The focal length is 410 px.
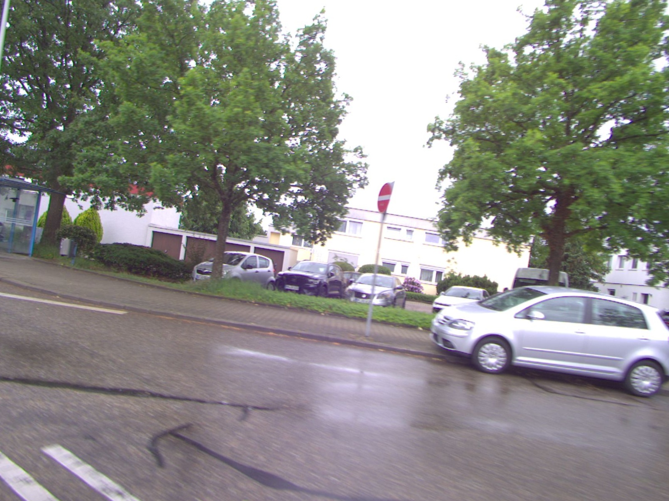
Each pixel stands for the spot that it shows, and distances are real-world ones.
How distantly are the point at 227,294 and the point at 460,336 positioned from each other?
20.8 feet

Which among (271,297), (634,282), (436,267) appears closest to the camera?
(271,297)

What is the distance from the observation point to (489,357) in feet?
22.5

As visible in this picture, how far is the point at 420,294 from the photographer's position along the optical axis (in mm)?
27638

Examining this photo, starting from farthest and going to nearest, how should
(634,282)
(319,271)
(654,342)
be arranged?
(634,282) > (319,271) > (654,342)

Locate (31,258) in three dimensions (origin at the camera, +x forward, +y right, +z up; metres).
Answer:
(14.09, -10.23, -0.25)

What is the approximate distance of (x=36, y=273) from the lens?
35.4ft

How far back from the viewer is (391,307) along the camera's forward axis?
39.7ft

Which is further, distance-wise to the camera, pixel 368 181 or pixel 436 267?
pixel 436 267

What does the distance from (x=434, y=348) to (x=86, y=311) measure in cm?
644

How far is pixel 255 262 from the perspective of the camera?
1624cm

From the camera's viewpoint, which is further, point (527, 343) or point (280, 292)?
point (280, 292)

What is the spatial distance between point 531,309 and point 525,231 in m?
4.69

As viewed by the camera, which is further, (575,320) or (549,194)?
(549,194)

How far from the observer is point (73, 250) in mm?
13390

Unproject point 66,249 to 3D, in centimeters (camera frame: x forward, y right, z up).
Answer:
(1314, -844, 3)

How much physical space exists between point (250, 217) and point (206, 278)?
32.3m

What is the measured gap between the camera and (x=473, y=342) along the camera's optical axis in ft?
22.8

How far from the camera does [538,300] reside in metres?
7.05

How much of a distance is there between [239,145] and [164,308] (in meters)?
3.45

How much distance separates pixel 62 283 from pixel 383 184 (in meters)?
7.70

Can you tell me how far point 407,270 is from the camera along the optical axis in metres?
32.5

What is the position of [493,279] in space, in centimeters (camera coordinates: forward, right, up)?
(3217, 1247, -217)
